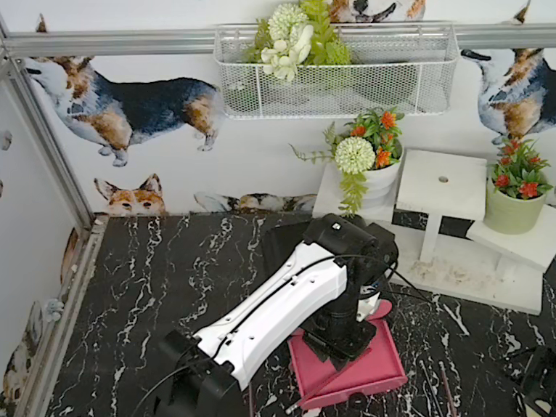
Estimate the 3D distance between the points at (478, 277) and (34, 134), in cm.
92.2
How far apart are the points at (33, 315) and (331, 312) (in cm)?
67.3
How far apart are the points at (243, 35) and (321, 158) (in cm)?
24.5
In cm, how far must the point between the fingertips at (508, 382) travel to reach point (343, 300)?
27.6
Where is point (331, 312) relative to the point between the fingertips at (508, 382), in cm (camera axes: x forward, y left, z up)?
-6.0, 25.1, 10.5
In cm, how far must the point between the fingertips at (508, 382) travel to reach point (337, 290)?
31.7
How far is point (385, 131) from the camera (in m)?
0.903
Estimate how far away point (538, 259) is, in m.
0.951
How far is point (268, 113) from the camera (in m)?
0.927
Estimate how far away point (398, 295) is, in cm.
110.0
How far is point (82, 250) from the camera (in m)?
1.232
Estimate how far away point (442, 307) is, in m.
1.079
